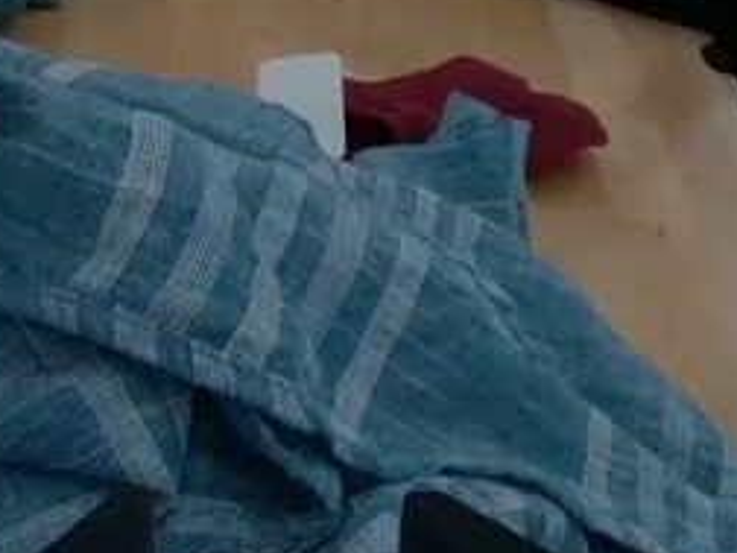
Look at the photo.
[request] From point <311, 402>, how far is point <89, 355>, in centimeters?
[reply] As the crow flies, point <311, 402> to point <89, 355> is 4.1 centimeters.
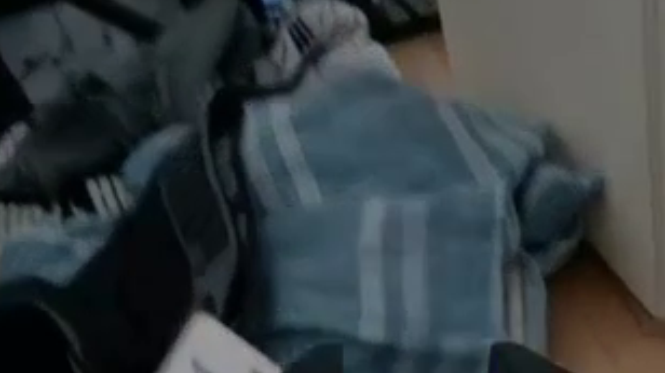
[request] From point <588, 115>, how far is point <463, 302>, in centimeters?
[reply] As the crow flies, point <588, 115> to point <463, 302> is 8.9 centimeters.
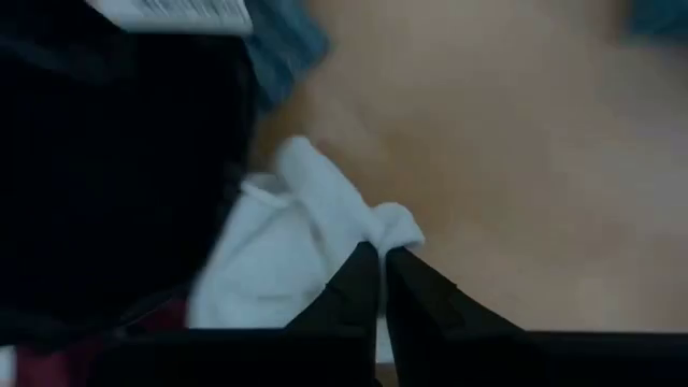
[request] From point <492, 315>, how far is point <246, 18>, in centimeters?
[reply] As the crow flies, point <492, 315> to point <246, 18> is 12.0 centimeters.
